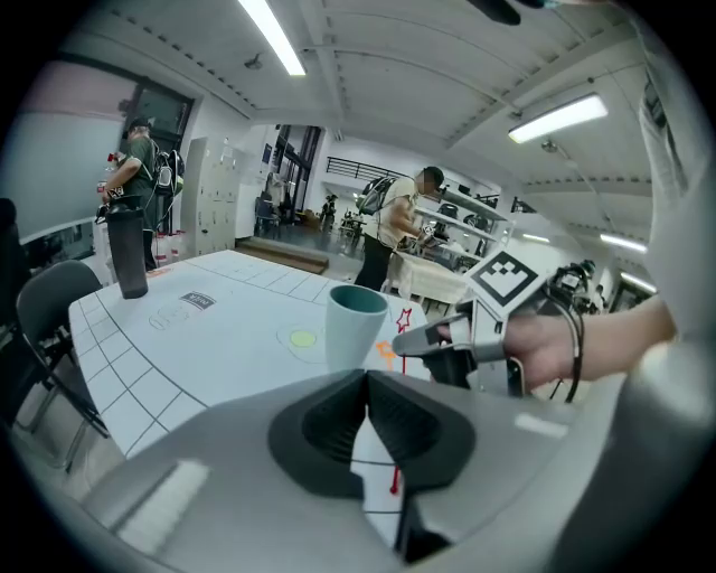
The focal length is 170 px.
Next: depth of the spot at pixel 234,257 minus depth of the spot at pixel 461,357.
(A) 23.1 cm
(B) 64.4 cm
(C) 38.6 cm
C
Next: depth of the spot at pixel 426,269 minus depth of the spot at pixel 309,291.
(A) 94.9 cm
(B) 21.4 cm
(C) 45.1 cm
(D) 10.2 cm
A
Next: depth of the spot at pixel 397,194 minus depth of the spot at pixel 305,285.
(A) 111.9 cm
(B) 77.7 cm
B
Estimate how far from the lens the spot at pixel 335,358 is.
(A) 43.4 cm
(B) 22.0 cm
B
